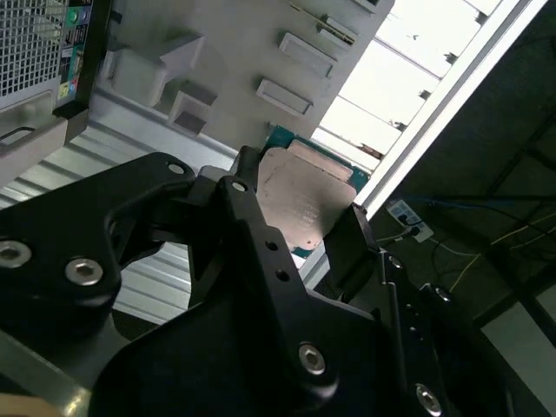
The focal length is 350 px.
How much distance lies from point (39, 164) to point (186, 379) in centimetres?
45.7

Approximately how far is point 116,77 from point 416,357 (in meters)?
0.225

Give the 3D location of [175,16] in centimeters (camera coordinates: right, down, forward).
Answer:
(-9.5, -17.8, 32.1)

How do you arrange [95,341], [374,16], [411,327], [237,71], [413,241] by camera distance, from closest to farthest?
[95,341], [411,327], [374,16], [237,71], [413,241]

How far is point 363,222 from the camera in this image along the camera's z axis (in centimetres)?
14.3

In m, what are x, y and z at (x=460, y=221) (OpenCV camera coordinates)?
(0.739, 0.061, 1.379)

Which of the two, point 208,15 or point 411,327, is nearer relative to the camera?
point 411,327

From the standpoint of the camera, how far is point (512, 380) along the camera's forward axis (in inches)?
3.44

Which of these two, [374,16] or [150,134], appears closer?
[374,16]

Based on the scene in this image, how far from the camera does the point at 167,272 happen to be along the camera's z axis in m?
0.505

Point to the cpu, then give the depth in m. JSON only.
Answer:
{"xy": [304, 200], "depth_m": 0.149}

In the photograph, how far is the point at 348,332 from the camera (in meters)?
0.084

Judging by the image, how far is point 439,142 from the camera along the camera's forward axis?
121.6 cm

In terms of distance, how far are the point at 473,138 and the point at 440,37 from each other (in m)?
1.029

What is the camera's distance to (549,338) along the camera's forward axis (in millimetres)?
1088

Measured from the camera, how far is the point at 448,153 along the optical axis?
1.235m

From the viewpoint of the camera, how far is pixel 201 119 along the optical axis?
1.214ft

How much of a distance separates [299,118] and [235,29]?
0.106 m
